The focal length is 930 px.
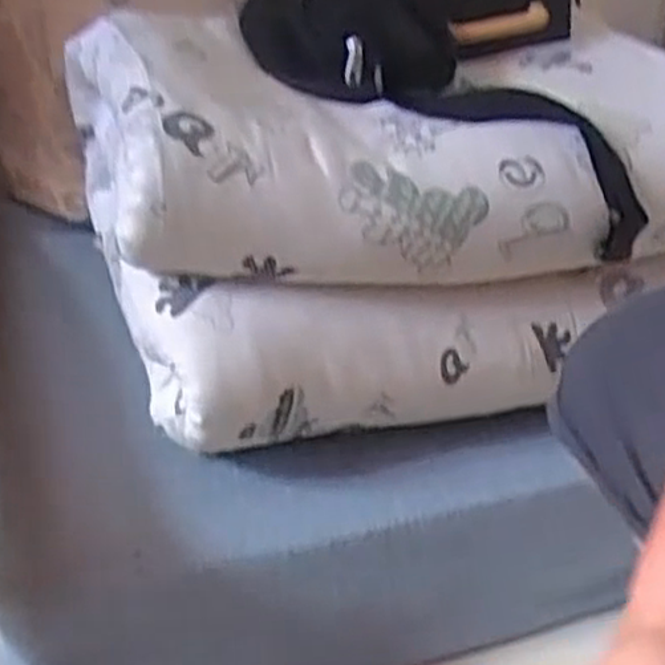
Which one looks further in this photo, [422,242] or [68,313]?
[68,313]

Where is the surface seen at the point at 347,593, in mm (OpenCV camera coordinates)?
(12, 202, 733)

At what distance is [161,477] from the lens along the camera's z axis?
0.72 metres

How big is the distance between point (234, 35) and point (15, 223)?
0.34 metres

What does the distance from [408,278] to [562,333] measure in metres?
0.16

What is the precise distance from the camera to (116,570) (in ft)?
2.20

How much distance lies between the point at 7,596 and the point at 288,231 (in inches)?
12.58

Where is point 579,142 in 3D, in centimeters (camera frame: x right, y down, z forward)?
(19.5, -15.0, 71.8)

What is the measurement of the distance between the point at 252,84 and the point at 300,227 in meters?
0.19

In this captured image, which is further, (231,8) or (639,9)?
(639,9)

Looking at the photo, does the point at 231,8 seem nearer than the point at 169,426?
No

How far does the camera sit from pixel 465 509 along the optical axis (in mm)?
742

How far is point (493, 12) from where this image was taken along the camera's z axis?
2.689 feet

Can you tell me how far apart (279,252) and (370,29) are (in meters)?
0.26

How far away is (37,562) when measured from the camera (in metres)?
0.67

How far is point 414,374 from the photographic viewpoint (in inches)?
28.37

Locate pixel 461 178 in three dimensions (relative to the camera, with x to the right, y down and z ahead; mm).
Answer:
(97, -116, 689)

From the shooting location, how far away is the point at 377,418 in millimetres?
742

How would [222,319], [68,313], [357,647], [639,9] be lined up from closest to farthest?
[222,319] → [357,647] → [68,313] → [639,9]

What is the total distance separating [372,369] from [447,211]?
13.2 cm

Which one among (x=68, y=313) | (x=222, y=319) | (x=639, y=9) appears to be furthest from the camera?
(x=639, y=9)

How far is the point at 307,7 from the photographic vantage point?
83.2 cm

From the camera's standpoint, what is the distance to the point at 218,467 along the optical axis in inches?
28.82
